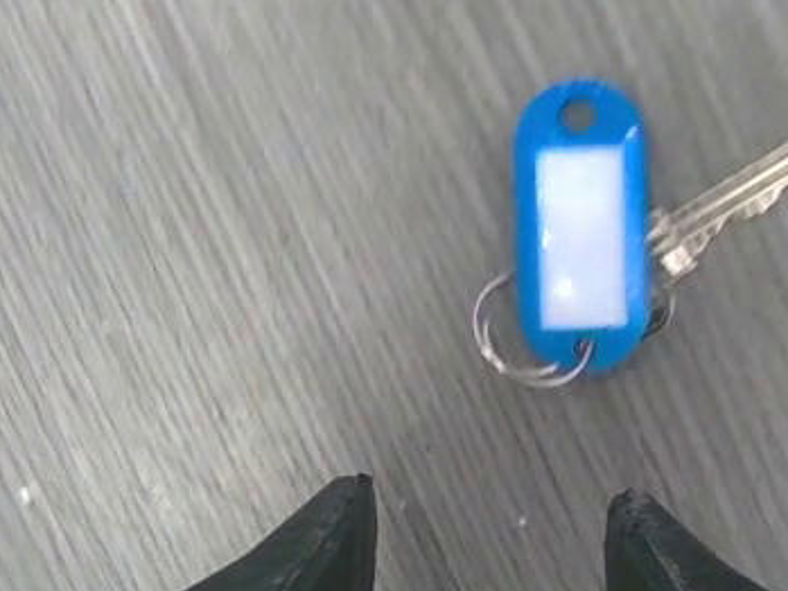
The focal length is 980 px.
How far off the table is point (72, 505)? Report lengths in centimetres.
0.0 cm
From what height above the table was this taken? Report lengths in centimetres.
16.9 cm
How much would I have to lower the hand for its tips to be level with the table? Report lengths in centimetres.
2.1 cm
